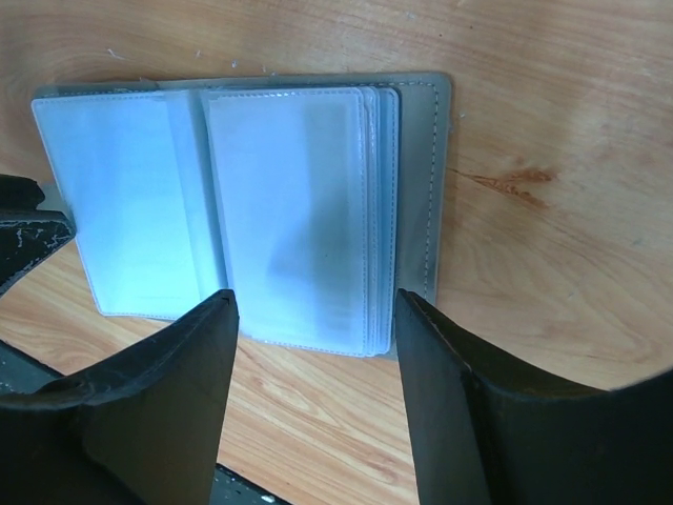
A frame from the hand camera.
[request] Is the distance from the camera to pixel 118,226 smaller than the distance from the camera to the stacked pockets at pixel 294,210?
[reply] No
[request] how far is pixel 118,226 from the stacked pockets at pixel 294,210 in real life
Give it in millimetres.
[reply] 77 millimetres
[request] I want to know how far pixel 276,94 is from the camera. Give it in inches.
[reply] 5 inches
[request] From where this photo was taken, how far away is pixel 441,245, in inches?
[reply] 6 inches
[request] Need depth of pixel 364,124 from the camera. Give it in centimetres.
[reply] 13 centimetres
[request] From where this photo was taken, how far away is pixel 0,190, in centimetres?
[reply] 17 centimetres
